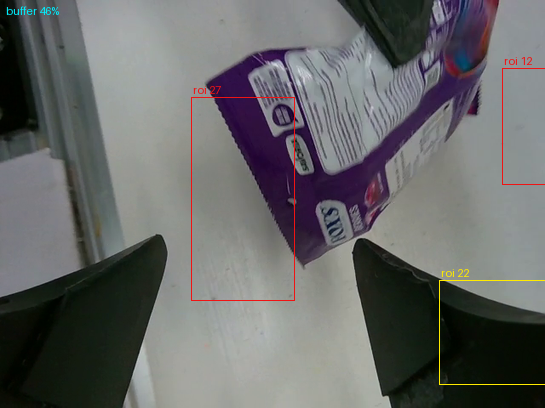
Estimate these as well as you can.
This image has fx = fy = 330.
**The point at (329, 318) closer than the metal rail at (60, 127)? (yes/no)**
yes

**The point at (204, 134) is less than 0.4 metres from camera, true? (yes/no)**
yes

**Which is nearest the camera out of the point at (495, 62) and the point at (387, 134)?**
the point at (387, 134)

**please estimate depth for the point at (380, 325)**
~0.115 metres

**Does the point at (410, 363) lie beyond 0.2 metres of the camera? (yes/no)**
no

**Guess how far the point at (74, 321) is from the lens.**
~0.082 metres

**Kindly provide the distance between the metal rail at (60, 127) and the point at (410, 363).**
~0.351 metres

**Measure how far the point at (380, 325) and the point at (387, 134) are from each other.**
~0.082 metres

